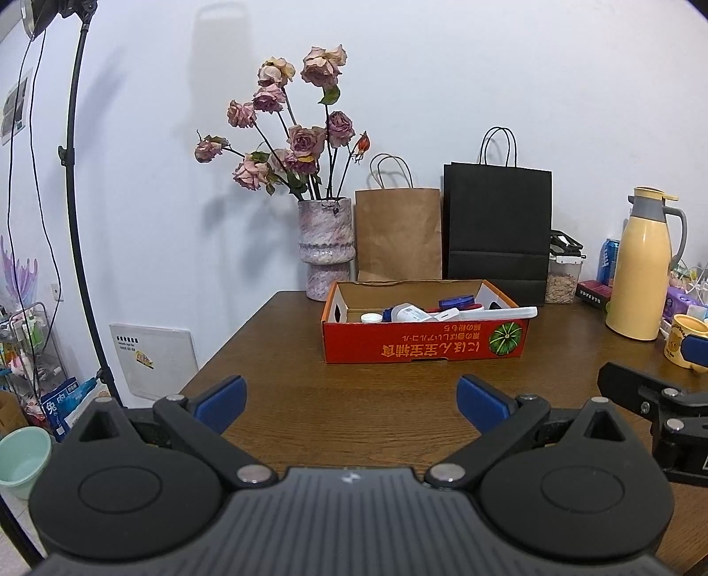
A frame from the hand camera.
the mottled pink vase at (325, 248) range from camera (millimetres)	736
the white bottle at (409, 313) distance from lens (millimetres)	524
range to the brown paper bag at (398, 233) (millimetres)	766
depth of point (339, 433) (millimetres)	354
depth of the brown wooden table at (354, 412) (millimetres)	393
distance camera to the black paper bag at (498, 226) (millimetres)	687
